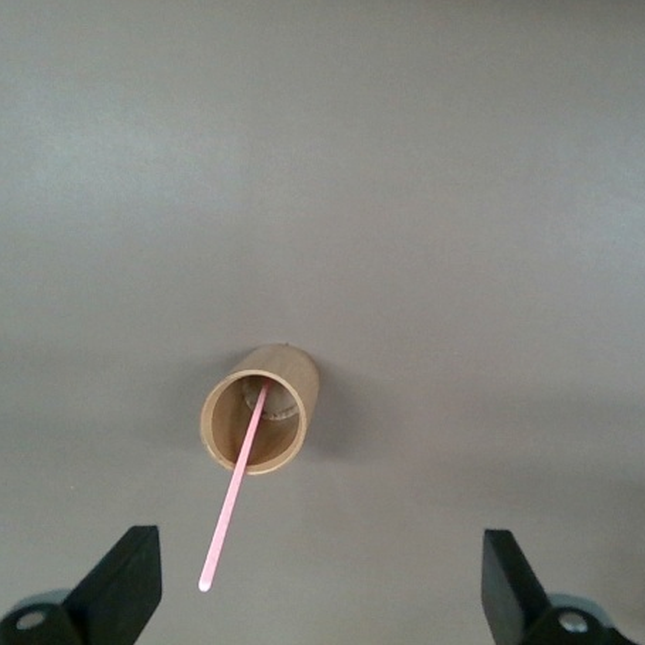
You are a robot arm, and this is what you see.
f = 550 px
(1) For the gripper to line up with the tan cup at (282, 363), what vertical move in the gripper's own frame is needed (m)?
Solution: up 0.007 metres
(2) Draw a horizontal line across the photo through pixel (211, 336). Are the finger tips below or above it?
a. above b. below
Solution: b
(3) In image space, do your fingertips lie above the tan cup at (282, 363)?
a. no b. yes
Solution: a
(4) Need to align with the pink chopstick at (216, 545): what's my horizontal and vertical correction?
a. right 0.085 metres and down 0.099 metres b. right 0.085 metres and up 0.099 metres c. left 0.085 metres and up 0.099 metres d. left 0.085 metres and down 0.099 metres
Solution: d
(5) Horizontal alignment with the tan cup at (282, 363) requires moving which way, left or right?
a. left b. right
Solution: a
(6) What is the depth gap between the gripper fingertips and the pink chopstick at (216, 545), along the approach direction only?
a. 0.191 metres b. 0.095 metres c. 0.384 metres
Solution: a
